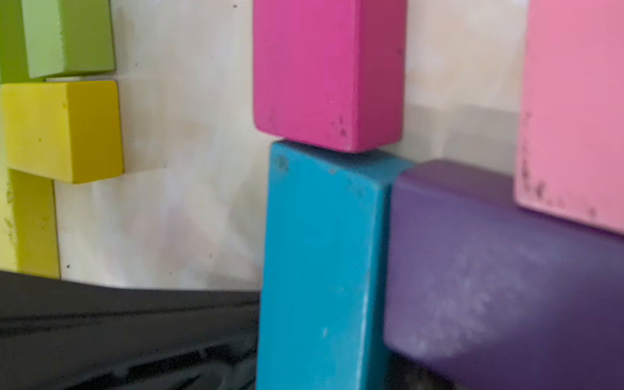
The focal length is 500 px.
| depth separation the surface at (360, 219) to the surface at (158, 39) | 7.2 centimetres |
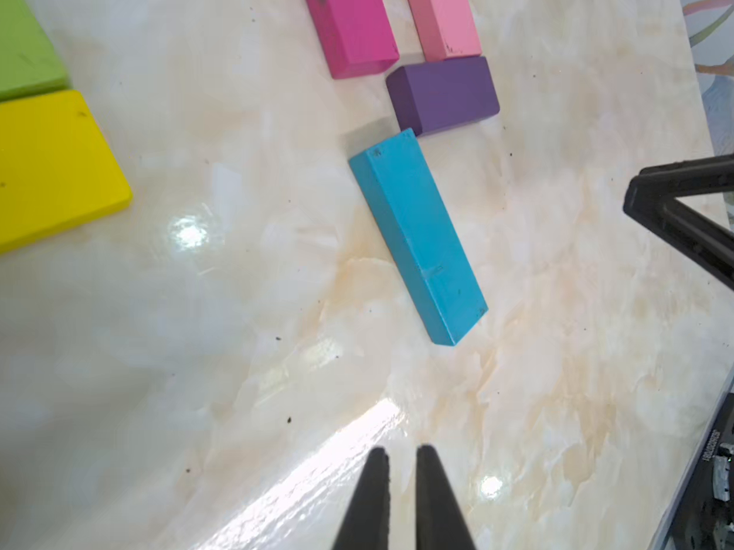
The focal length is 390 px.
| depth separation the surface at (425, 198) to the surface at (726, 142) | 31.1 centimetres |
